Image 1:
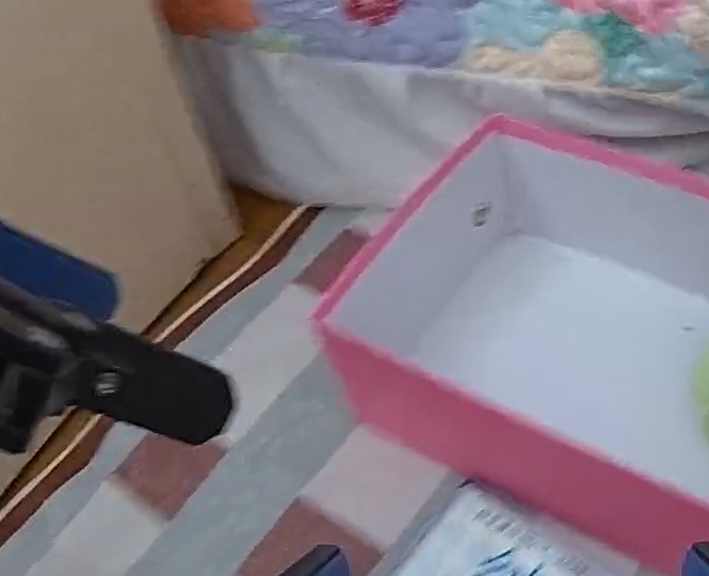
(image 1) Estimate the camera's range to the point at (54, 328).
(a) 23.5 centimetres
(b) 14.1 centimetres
b
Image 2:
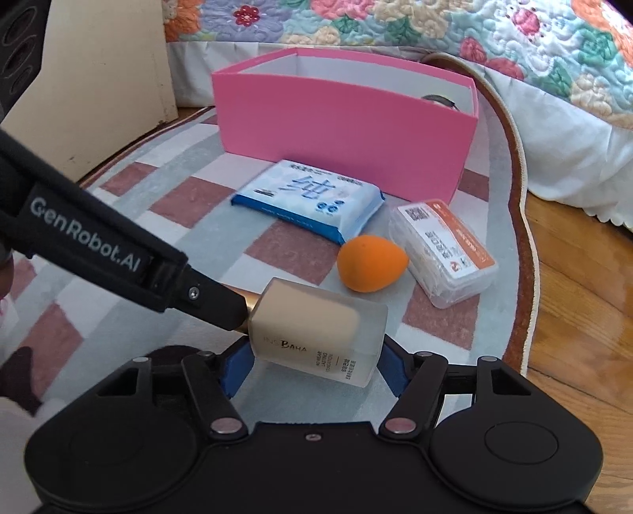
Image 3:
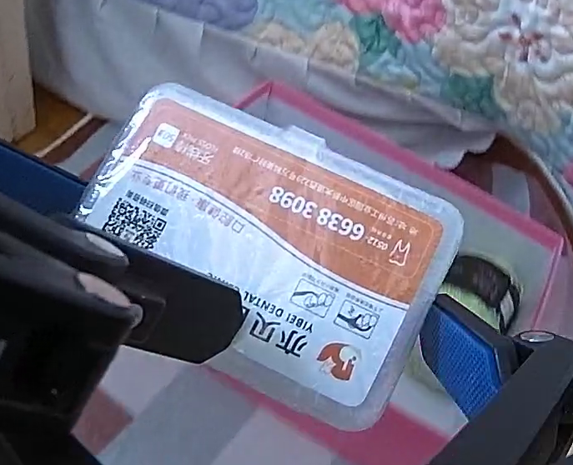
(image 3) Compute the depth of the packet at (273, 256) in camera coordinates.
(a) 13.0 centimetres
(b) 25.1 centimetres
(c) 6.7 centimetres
a
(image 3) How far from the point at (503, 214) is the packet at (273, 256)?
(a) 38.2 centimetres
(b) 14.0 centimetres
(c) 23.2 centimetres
a
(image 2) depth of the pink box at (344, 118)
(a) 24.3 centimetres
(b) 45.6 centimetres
a
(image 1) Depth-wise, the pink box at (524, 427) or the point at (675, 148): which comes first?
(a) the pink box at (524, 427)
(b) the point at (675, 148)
a
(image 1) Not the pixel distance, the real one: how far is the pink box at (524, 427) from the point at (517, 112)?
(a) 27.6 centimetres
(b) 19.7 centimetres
a
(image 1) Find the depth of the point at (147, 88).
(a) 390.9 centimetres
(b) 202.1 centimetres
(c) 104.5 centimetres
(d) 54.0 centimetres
d
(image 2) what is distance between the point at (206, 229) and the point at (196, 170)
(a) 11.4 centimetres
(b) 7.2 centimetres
a
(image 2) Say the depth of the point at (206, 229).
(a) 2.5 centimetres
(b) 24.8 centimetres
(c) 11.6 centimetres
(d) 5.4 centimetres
b
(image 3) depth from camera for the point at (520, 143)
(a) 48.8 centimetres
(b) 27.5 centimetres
a
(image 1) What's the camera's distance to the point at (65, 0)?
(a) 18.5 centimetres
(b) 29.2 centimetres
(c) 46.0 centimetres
c
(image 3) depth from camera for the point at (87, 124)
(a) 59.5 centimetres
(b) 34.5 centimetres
a
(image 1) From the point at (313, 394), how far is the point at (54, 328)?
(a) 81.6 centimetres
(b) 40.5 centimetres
b
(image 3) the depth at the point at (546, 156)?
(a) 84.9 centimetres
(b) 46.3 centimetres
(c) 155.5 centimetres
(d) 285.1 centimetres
b
